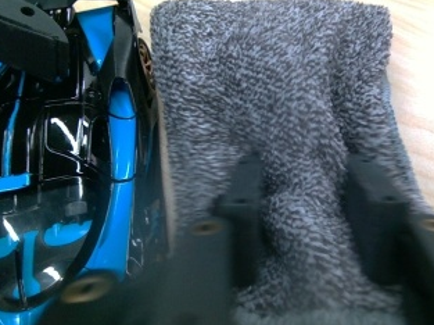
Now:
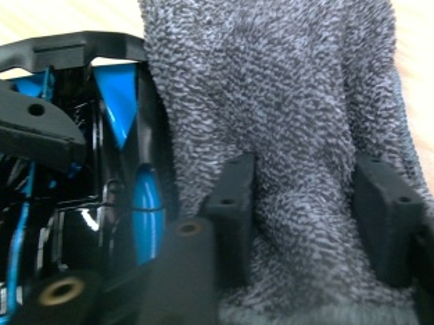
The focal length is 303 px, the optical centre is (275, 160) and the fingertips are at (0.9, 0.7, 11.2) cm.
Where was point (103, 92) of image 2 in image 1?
[86, 33]
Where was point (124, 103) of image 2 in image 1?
[103, 38]
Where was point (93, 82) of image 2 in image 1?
[77, 25]
